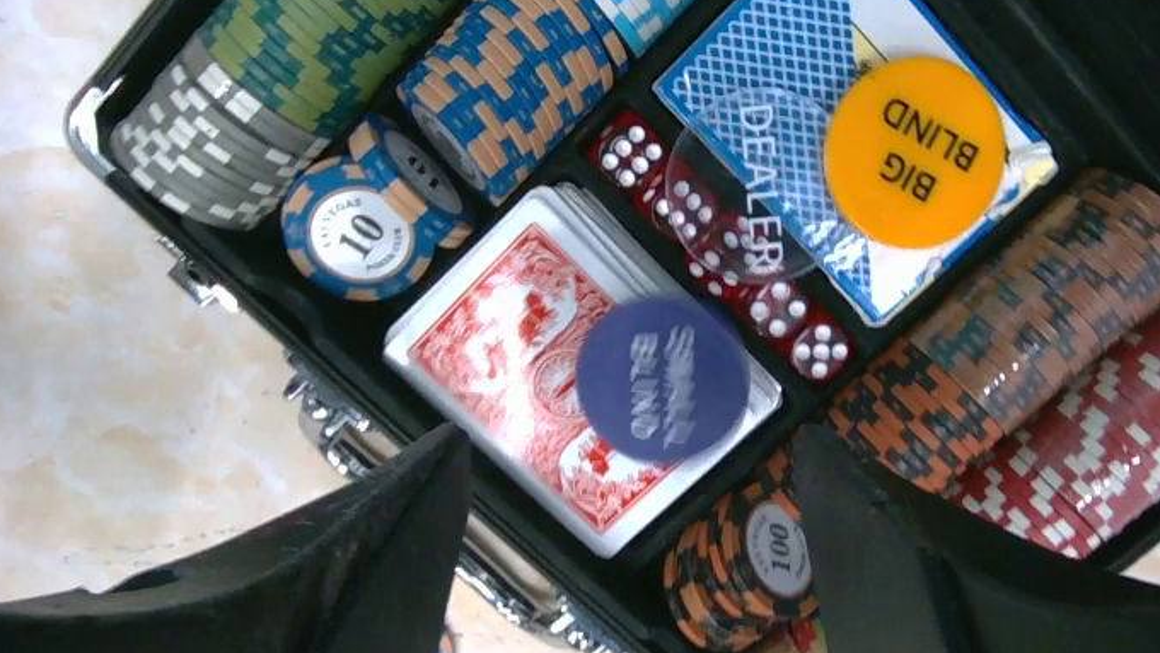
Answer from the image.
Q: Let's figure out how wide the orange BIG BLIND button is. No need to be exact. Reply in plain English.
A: About 5 cm.
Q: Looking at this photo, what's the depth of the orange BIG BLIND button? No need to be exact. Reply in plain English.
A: Maybe 19 cm.
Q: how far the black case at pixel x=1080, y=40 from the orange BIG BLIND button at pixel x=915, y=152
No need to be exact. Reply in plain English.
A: roughly 5 cm
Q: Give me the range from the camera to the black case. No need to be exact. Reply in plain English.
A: Roughly 18 cm from the viewpoint.
